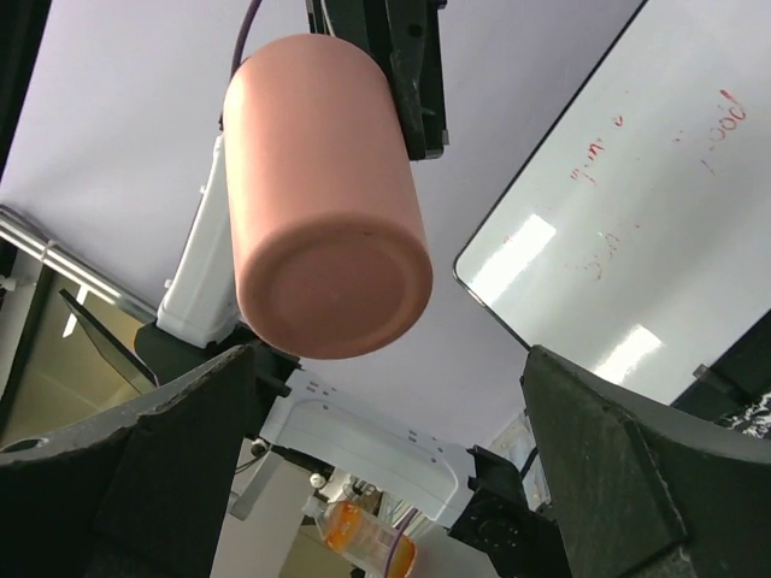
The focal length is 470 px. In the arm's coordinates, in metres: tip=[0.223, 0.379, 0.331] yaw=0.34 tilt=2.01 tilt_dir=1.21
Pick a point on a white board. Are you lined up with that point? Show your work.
White board: pixel (619, 255)
Spot straight below the gripper: (384, 355)
Error right in the image ≈ 0.170 m
Error up in the image ≈ 0.346 m
Image right, in the arm's axes = (cos(yaw), sin(yaw)) = (cos(0.34), sin(0.34)) = (0.943, 0.333)
Image up, in the arm's axes = (-sin(yaw), cos(yaw)) = (-0.333, 0.943)
Move = error right × image right + error up × image up = 0.170 × (0.943, 0.333) + 0.346 × (-0.333, 0.943) = (0.045, 0.383) m
Target = tip + move = (0.223, 0.379) + (0.045, 0.383) = (0.268, 0.762) m
Length of the move = √(0.045² + 0.383²) = 0.386 m
Lined up (within 0.02 m)? 0.386 ≥ 0.02, so no
